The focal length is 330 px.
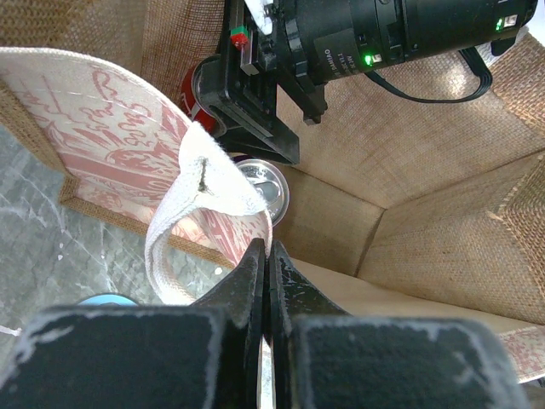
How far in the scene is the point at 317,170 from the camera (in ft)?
1.243

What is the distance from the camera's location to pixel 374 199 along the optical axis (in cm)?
39.9

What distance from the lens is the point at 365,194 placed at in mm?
395

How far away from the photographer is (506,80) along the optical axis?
202mm

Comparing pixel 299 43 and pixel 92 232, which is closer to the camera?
pixel 299 43

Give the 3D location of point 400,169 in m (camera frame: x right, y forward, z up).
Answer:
(0.126, 0.326, 0.037)

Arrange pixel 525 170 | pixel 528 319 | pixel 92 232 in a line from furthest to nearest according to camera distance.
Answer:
pixel 92 232 → pixel 525 170 → pixel 528 319

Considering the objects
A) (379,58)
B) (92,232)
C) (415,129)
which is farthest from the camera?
(92,232)

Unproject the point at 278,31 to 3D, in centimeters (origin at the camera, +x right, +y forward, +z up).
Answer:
(0.3, 16.5, 8.7)

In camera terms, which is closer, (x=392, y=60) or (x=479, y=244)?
(x=392, y=60)

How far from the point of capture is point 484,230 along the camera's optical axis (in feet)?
0.782

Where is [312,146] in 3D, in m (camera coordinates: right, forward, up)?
(0.041, 0.342, 0.061)

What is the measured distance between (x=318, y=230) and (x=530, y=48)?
0.245 metres

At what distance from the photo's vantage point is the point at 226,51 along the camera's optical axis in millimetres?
155

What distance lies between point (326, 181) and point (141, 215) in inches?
8.16

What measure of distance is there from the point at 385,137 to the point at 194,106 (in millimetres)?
166

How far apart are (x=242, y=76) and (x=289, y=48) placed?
0.104 feet

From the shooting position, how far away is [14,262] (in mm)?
290

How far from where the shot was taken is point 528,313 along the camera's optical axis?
0.209 metres

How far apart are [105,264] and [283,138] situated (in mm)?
214

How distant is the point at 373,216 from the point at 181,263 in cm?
23.2

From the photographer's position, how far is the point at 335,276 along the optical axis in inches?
13.27

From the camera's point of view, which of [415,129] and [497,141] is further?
[415,129]
